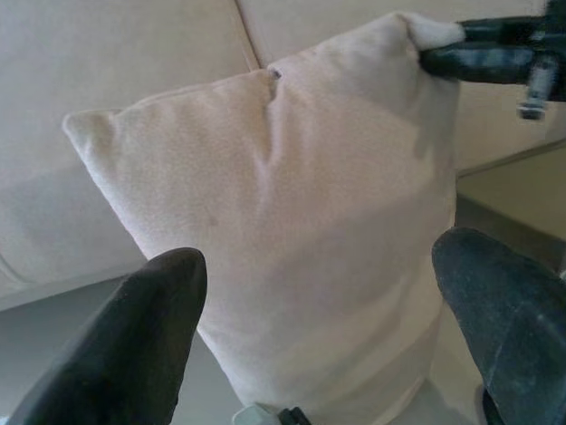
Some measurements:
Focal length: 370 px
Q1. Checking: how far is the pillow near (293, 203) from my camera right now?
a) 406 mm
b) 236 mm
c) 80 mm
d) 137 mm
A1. b)

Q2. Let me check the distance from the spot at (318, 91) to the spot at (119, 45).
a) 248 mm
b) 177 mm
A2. a)

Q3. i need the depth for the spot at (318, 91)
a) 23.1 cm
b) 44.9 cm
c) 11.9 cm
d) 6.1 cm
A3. a)

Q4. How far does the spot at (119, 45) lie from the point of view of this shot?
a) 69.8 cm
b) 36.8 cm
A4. b)

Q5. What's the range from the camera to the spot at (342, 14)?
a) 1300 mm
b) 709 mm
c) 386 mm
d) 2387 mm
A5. c)

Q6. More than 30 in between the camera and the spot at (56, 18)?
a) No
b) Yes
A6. a)

